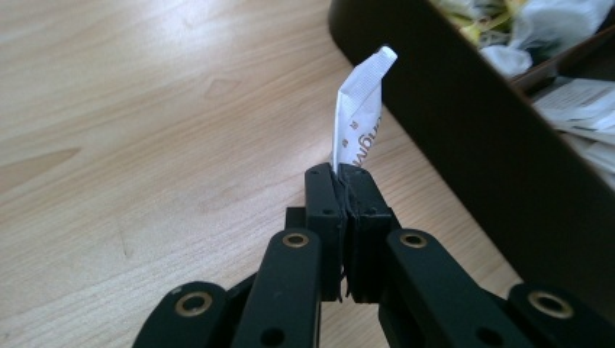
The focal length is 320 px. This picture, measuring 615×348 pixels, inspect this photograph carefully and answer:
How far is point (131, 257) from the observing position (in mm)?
133

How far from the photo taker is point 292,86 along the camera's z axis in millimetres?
182

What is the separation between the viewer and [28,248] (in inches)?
5.03

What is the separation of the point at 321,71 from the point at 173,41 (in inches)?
3.47

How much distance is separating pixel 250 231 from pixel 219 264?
1.9 cm

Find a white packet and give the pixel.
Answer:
(361,109)

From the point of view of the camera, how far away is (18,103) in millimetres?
152

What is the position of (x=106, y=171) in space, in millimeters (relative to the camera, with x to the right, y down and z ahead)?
(-93, -1, 145)

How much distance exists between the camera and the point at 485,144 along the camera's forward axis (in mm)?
140

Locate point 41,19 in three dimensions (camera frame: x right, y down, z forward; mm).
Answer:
(-148, -86, 174)

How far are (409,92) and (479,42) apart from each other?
52 millimetres

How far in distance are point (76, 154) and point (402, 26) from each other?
0.166 meters

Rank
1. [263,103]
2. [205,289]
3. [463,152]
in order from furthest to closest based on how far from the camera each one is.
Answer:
[263,103], [463,152], [205,289]

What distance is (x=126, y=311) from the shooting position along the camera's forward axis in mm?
125

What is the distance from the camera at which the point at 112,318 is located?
12.3 cm

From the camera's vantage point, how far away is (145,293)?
0.128 meters

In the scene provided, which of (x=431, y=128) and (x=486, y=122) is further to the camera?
(x=431, y=128)

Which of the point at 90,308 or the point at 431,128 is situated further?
the point at 431,128
